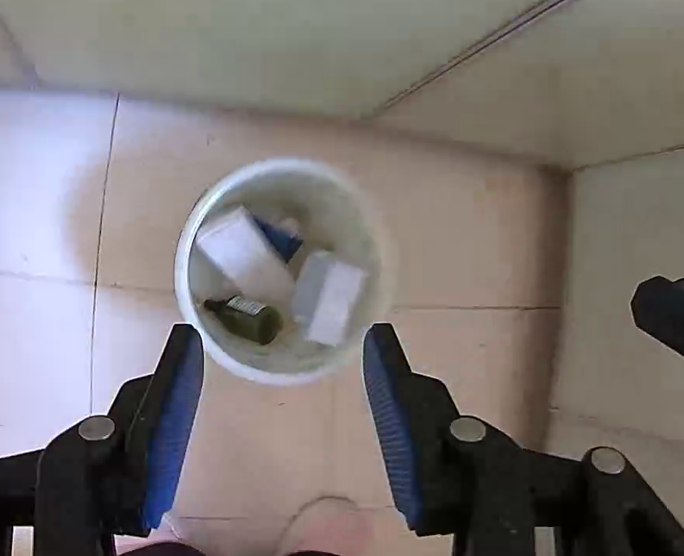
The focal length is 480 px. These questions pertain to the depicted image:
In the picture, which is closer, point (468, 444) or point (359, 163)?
point (468, 444)

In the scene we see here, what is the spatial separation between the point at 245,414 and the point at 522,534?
43.8 cm

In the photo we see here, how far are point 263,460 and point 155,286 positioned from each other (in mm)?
215

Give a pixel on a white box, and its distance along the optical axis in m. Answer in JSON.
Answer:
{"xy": [236, 248], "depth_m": 0.366}

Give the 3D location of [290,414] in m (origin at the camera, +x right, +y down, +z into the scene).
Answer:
(-0.051, 0.143, 0.486)

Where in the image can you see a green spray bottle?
(248, 317)

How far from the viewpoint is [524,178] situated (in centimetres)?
58.1

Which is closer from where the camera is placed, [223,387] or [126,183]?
[126,183]

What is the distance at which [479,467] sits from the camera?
0.070m

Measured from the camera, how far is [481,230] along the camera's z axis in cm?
56.5

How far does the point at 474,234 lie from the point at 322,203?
0.842ft

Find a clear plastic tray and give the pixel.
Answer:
[325,299]

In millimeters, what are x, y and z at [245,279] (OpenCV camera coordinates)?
(-75, 2, 368)

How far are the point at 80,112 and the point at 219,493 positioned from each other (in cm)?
40.7

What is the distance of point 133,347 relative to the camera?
41.5cm

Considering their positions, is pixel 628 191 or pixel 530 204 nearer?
pixel 628 191

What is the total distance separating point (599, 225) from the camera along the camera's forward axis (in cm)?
56.8

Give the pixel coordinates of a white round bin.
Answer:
(276, 369)

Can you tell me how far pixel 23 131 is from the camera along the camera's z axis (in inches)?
14.14

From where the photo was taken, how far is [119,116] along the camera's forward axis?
38.9 centimetres

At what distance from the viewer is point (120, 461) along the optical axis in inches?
2.86
